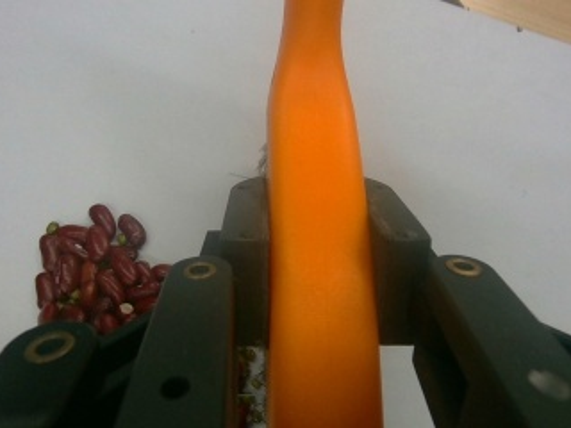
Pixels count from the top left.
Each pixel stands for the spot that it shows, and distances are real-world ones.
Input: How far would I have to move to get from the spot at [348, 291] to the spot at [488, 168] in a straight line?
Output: 156 millimeters.
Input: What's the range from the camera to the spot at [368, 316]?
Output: 78 millimeters.
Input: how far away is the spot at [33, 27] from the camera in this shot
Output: 198 millimeters.
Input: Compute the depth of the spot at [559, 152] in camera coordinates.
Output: 209 millimeters.
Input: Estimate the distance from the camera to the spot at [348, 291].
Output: 79 millimeters.
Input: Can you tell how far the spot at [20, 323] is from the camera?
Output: 146 millimeters.
